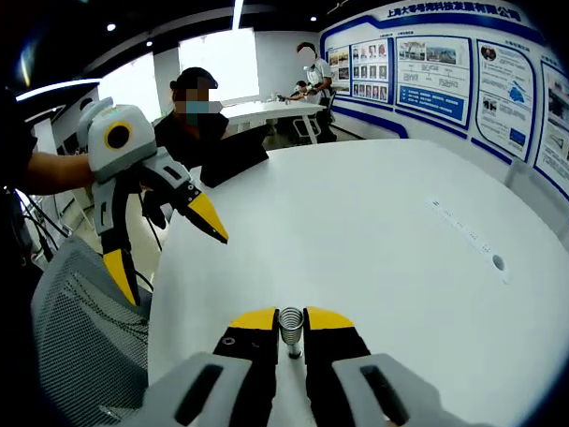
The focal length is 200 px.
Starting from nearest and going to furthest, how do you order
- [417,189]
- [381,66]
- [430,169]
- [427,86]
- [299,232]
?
[299,232] < [417,189] < [430,169] < [427,86] < [381,66]

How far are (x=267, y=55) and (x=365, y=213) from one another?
459.5 centimetres

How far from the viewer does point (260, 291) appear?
247 millimetres

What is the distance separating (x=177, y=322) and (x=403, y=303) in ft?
0.98

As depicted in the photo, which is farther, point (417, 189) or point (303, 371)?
point (417, 189)

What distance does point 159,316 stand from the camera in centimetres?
21.1

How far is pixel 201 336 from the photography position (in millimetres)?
193

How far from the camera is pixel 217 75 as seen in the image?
131.37 inches

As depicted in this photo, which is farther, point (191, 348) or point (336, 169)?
point (336, 169)

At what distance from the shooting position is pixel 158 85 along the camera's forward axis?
3064 mm

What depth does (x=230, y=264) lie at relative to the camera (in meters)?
0.29

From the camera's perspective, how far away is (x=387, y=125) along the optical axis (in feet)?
8.10

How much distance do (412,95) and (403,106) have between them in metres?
0.24

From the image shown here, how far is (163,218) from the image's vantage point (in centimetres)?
81.7

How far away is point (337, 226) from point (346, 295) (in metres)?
0.14

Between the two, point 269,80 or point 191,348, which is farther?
point 269,80

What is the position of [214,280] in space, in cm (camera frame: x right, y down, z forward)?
(-10.3, 9.7, 26.5)

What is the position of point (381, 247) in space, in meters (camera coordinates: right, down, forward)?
(0.155, 0.055, 0.286)

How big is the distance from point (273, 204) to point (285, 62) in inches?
179.21

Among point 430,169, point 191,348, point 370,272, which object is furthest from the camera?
point 430,169

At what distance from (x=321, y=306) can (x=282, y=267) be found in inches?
3.31

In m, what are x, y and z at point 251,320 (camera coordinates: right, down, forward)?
(-0.017, 0.053, 0.088)

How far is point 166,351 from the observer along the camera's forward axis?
0.17 meters
